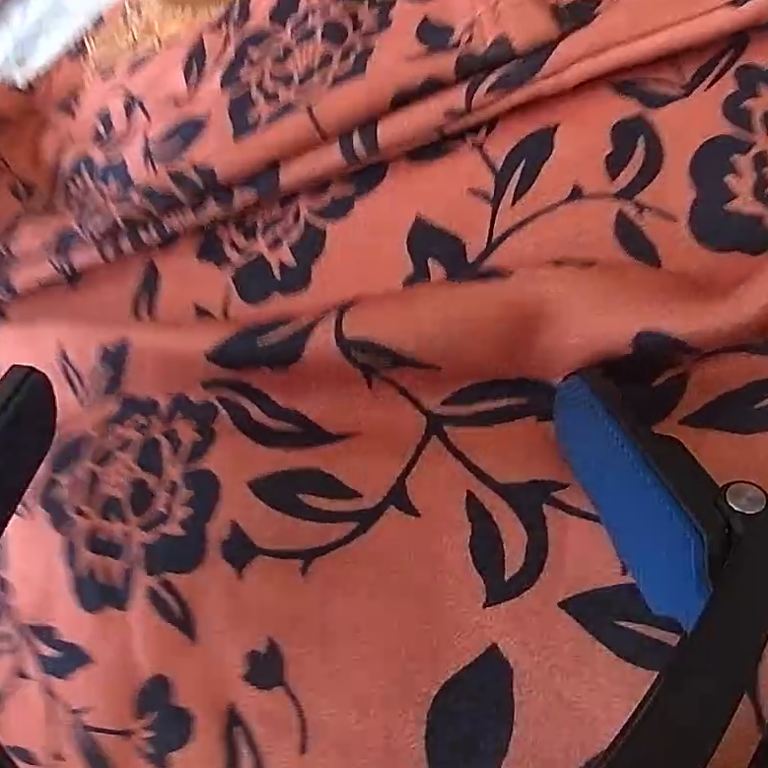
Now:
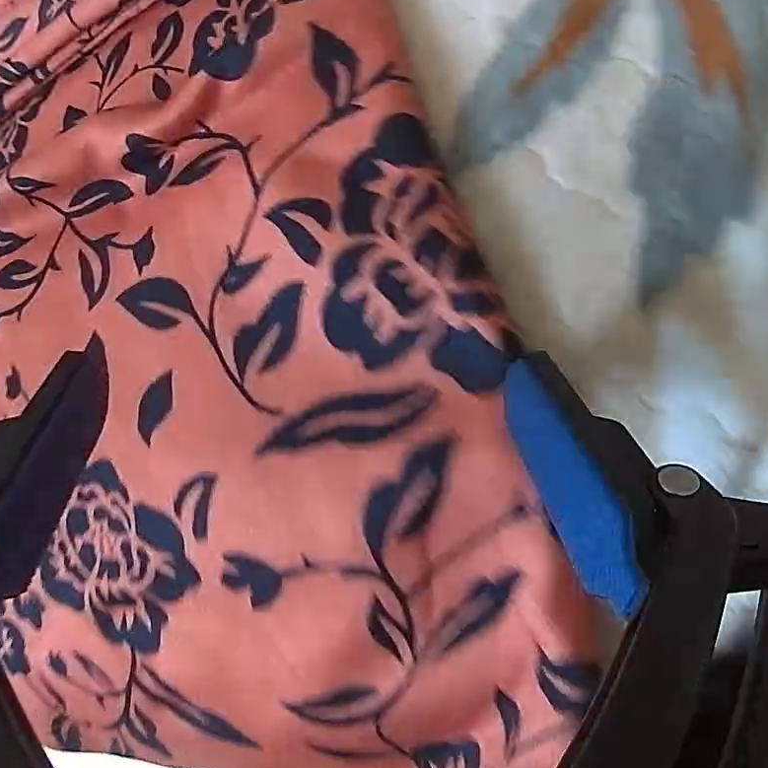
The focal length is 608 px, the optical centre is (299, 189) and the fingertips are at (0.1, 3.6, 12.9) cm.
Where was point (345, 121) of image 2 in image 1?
out of view
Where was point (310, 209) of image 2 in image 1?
out of view
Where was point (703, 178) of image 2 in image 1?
out of view
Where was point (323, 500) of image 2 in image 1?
out of view
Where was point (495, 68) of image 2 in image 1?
out of view
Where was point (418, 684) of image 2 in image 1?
out of view
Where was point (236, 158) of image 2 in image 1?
out of view
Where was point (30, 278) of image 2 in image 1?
[344, 512]
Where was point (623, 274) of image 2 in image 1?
out of view
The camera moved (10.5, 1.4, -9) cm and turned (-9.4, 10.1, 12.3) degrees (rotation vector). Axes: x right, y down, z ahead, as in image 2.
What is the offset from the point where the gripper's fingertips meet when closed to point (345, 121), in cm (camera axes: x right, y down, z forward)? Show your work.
Match in image 1: out of view, so can't triangulate
Estimated depth ~ 16.1 cm
Right of the camera = (x - centre x) * depth / focal length = (345 - 299) * 16.1 / 608 = 1.2 cm
Down from the camera = (y - centre y) * depth / focal length = (121 - 189) * 16.1 / 608 = -1.8 cm
Offset = (right, down, depth) - fingertips = (1.2, -1.8, 16.1) - (0.1, 3.6, 12.9) = (1.1, -5.4, 3.2) cm
Between the fingers? no
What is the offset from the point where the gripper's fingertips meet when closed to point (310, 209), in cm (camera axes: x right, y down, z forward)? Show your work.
Match in image 1: out of view, so can't triangulate
Estimated depth ~ 15.8 cm
Right of the camera = (x - centre x) * depth / focal length = (310 - 299) * 15.8 / 608 = 0.3 cm
Down from the camera = (y - centre y) * depth / focal length = (209 - 189) * 15.8 / 608 = 0.5 cm
Offset = (right, down, depth) - fingertips = (0.3, 0.5, 15.8) - (0.1, 3.6, 12.9) = (0.2, -3.1, 2.9) cm
Between the fingers? no
